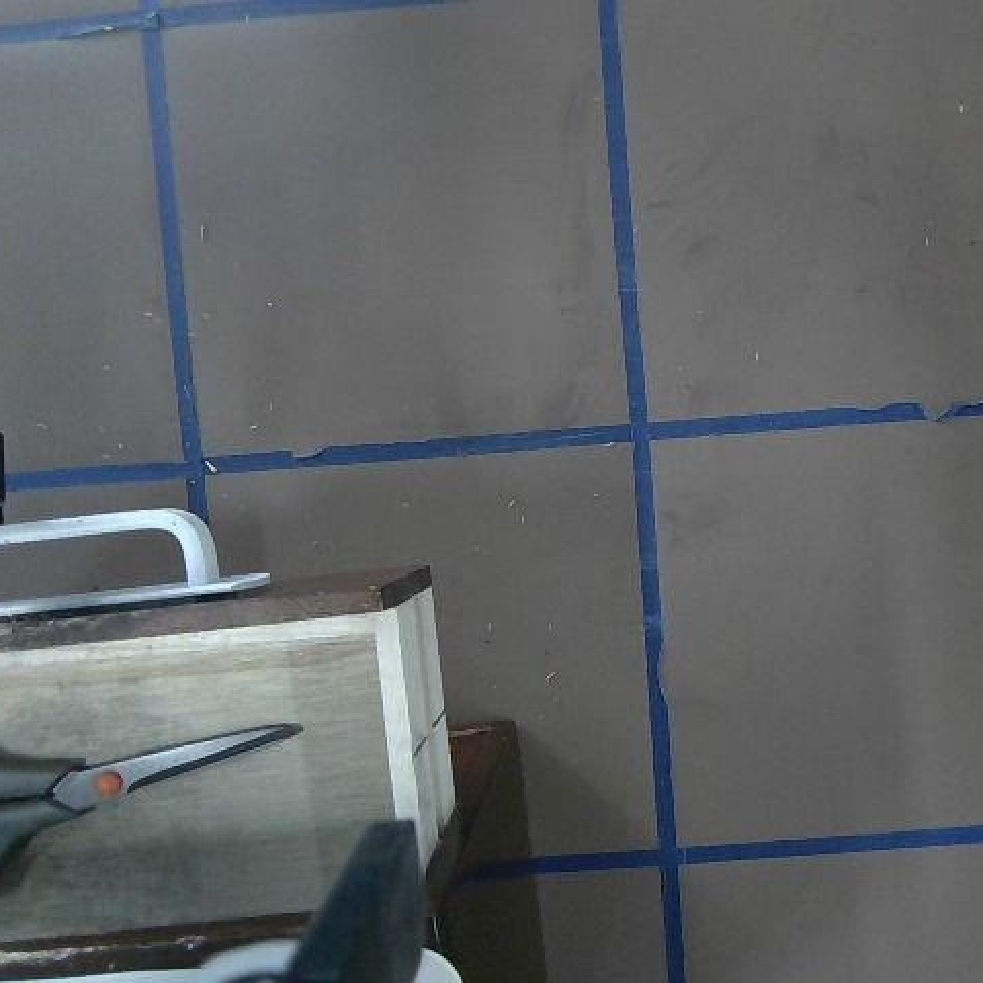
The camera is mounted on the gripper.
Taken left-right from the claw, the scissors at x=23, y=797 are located 266 mm to the left.
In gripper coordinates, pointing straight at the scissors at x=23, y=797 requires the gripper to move down.
